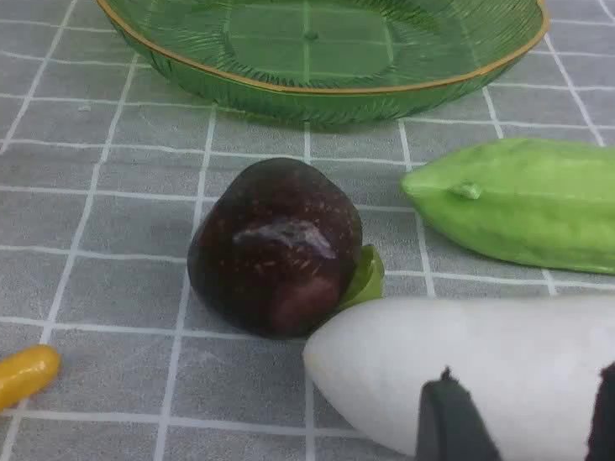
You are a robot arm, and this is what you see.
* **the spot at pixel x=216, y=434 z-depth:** 24.4 cm
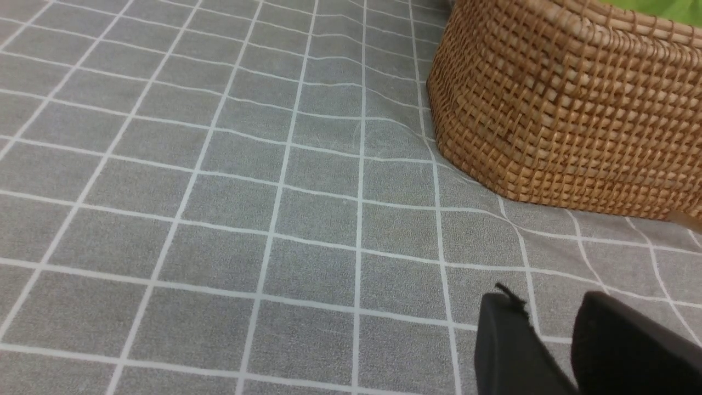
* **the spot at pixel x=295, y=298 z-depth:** 23.9 cm
